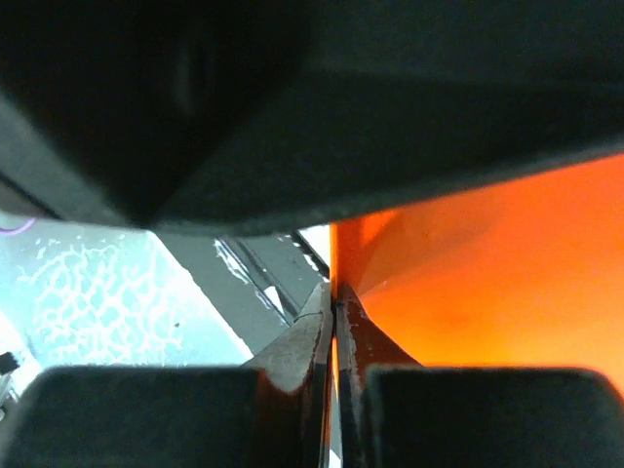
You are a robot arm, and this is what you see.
> Measure the straight-line distance from the surface at (256, 376) to the surface at (269, 354). Tell me briefly.
roughly 53 mm
> How much distance separates the camera from the surface at (466, 445)? Tell me briefly.
It's 29 mm away.
> farther from camera: the surface at (256, 376) than the surface at (418, 282)? (Y/N)
N.
> Work out how far the surface at (136, 358) is from the camera's viewpoint. Tell me briefly.
Approximately 500 mm.
> Is the surface at (438, 329) more remote from the camera than the surface at (269, 354)? (Y/N)
Y.
> what is distance of the surface at (468, 326) to the camera
Tell me briefly.
172 mm, roughly.
